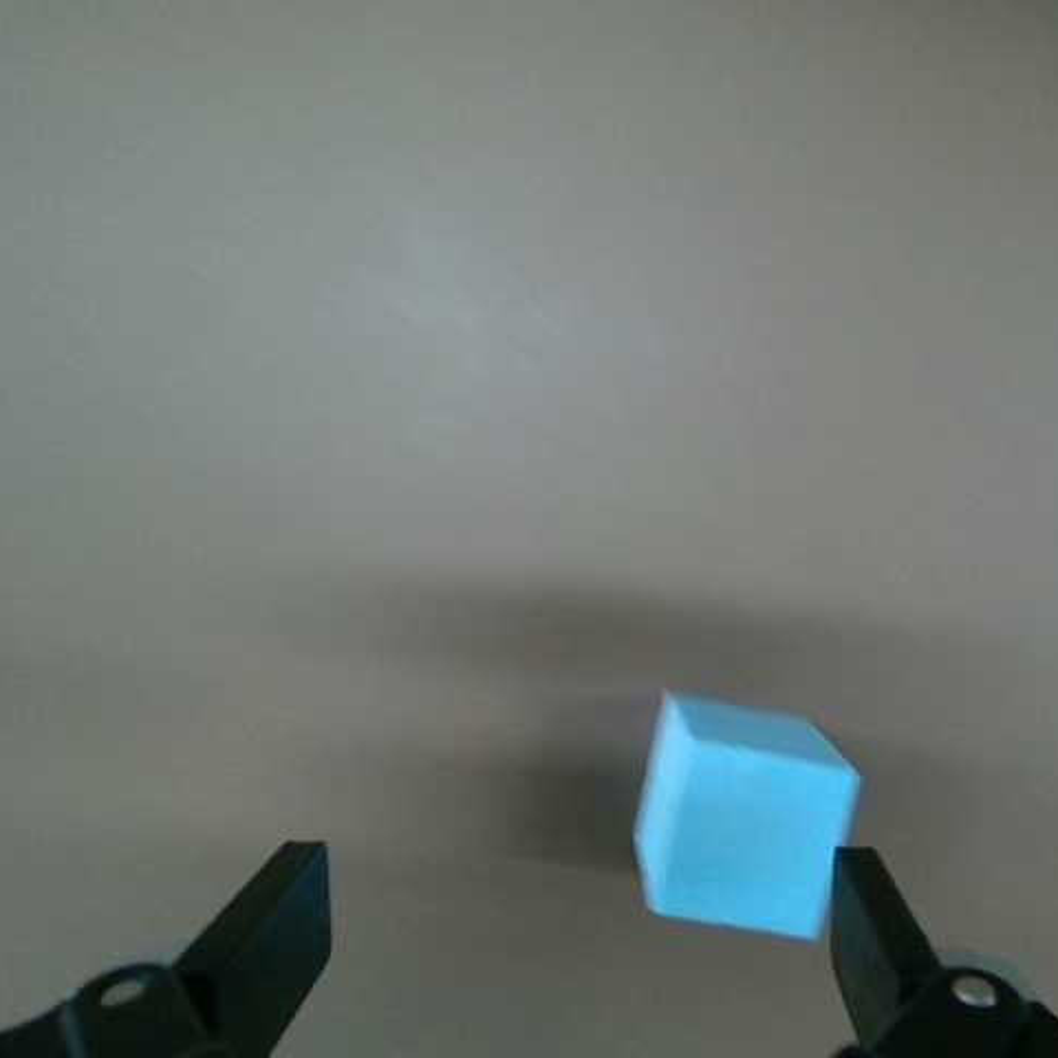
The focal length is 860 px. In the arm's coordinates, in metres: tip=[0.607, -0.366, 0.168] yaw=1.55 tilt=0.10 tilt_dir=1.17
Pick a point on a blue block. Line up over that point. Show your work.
Blue block: at (750, 792)
Where the gripper would land: (569, 645)
Offset right in the picture ~ 0.054 m
Offset up in the picture ~ -0.030 m
Picture right, in the arm's axes = (cos(yaw), sin(yaw)) = (cos(1.55), sin(1.55)) = (0.021, 1.000)
Picture up, in the arm's axes = (-sin(yaw), cos(yaw)) = (-1.000, 0.021)
Move = offset right * picture right + offset up * picture up = 0.054 * (0.021, 1.000) + (-0.030) * (-1.000, 0.021) = (0.031, 0.053) m
Target = tip + move = (0.607, -0.366) + (0.031, 0.053) = (0.638, -0.313) m
Distance to move = sqrt(0.031**2 + 0.053**2) = 0.061 m
Already lined up (within 0.02 m)? 0.061 >= 0.02, so no
